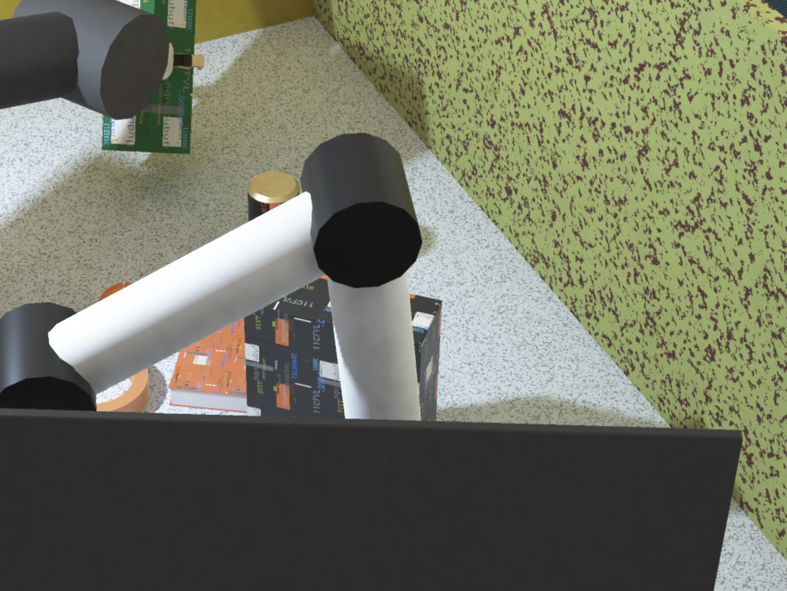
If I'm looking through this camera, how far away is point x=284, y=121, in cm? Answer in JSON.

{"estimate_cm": 226}

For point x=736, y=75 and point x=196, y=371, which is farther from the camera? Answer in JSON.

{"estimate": "point x=196, y=371"}

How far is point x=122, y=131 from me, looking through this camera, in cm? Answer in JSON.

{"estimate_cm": 210}

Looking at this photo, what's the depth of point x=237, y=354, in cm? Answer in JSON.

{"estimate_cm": 190}

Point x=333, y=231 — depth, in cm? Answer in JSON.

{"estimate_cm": 133}

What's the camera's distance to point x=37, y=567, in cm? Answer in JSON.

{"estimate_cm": 126}

